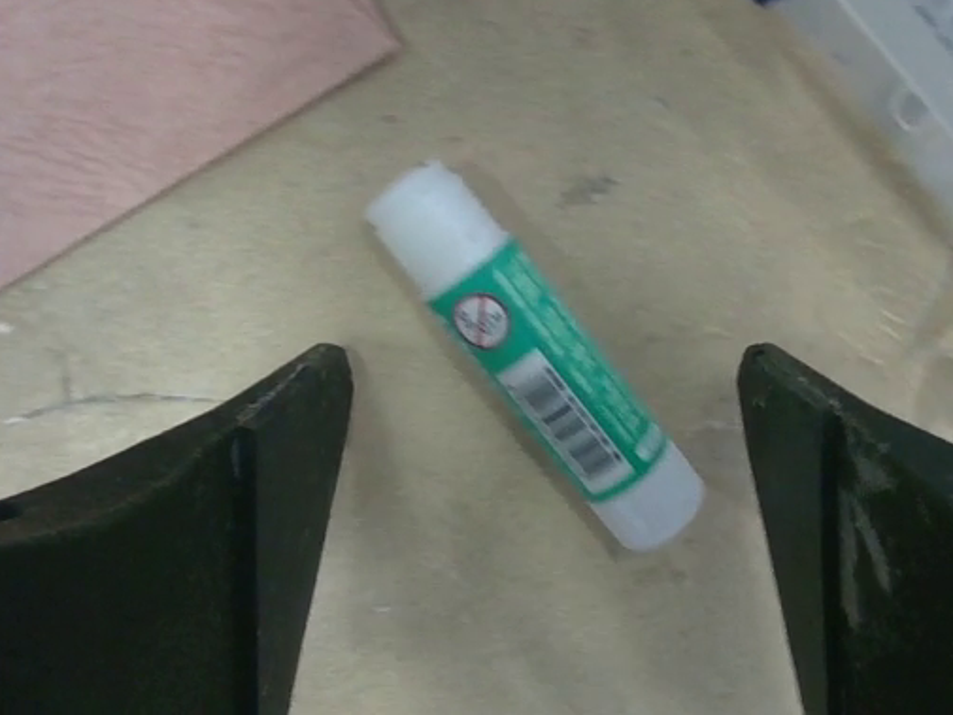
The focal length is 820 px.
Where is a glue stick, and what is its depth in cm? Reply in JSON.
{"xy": [501, 310], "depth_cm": 13.7}
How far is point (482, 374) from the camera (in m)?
0.158
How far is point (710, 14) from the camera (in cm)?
15.5
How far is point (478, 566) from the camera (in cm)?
16.2
